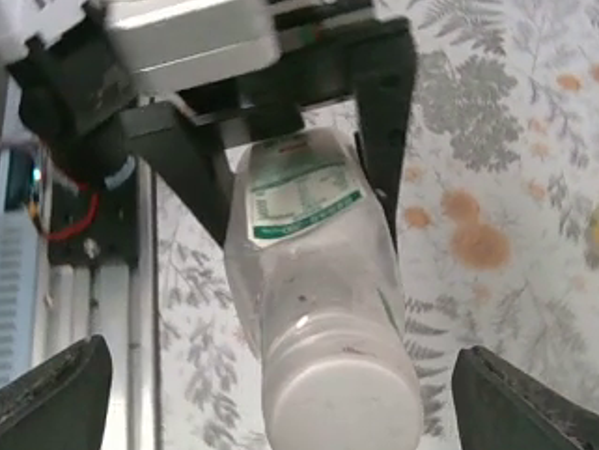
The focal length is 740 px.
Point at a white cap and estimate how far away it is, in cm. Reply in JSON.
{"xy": [342, 404], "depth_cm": 17.8}
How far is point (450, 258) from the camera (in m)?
0.575
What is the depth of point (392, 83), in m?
0.259
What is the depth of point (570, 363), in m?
0.526
